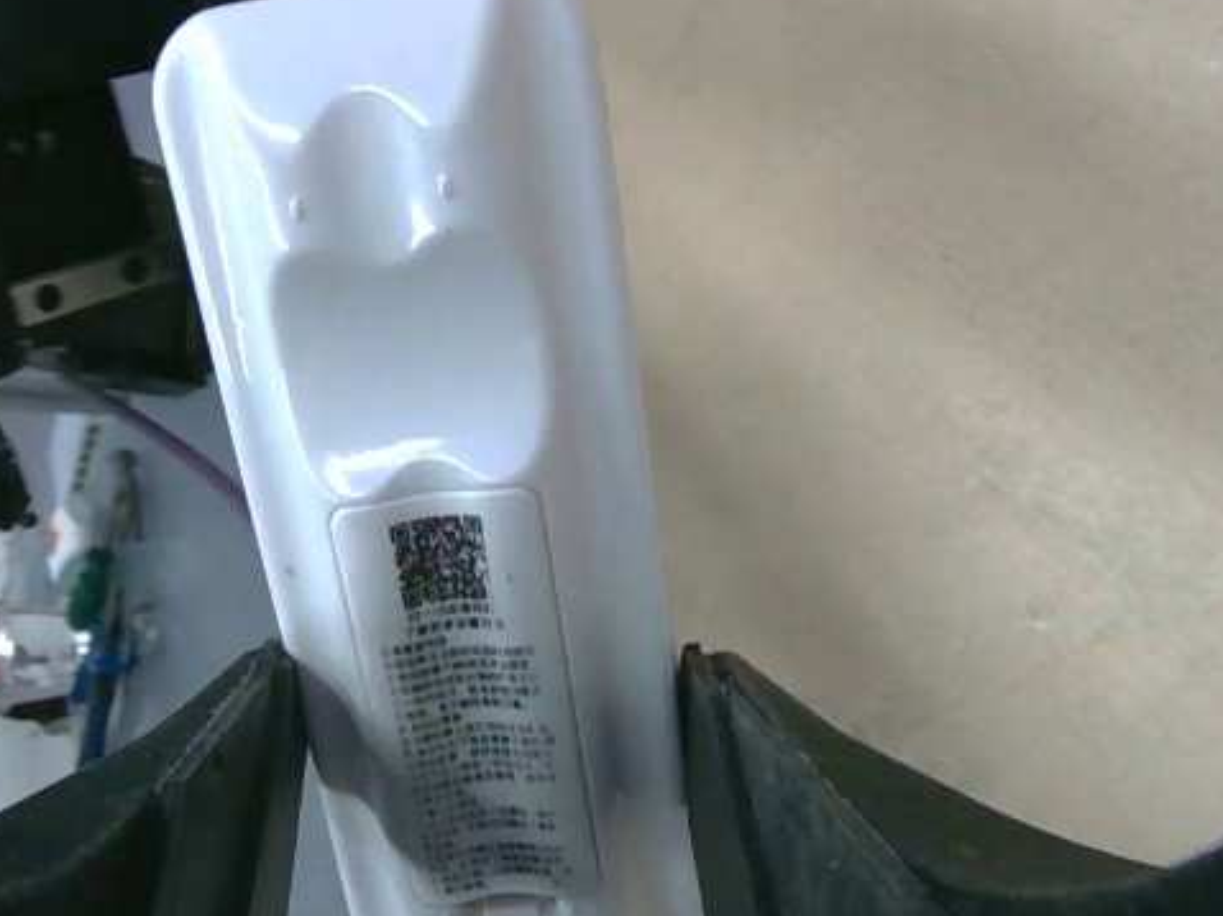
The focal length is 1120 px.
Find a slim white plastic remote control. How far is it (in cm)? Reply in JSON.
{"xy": [377, 108], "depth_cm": 11.1}
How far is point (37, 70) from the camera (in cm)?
20.9
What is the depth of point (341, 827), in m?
0.14
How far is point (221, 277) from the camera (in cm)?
12.1
